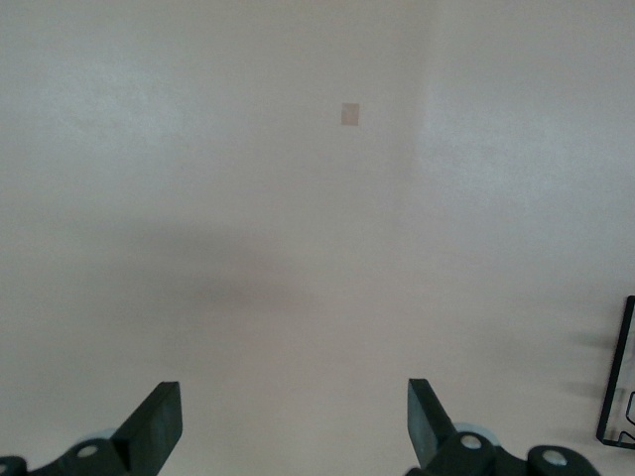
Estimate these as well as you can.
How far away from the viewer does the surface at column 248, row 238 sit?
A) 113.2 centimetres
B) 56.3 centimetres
B
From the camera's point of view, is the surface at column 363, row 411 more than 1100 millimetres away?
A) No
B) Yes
A
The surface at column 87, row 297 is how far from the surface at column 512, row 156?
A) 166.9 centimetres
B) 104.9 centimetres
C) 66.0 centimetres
C
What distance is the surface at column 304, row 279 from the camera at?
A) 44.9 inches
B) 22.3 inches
B
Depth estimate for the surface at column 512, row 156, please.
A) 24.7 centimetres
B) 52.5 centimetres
B
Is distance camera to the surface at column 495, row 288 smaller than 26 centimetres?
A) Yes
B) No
B
